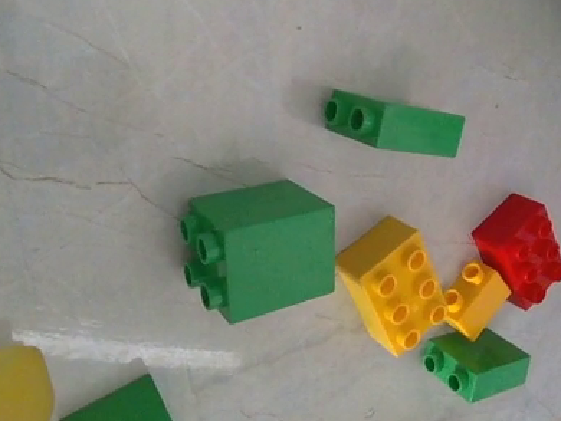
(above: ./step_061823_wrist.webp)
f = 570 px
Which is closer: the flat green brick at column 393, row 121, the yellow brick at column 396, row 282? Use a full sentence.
Of the two, the flat green brick at column 393, row 121 and the yellow brick at column 396, row 282, the one nearest the camera is the flat green brick.
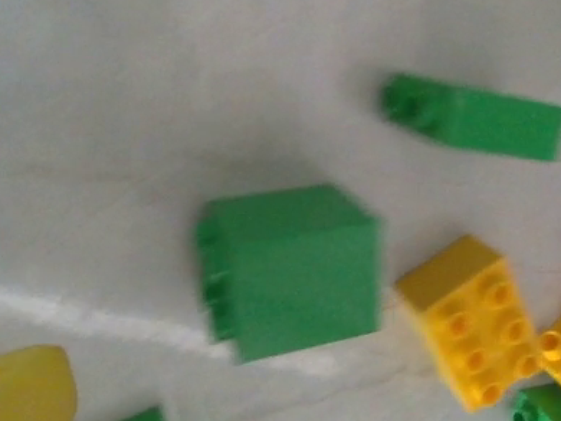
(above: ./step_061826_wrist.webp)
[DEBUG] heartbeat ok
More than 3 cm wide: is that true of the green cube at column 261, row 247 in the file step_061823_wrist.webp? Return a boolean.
True
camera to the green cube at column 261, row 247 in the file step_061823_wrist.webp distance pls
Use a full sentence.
The range from the camera to the green cube at column 261, row 247 in the file step_061823_wrist.webp is 17 cm.
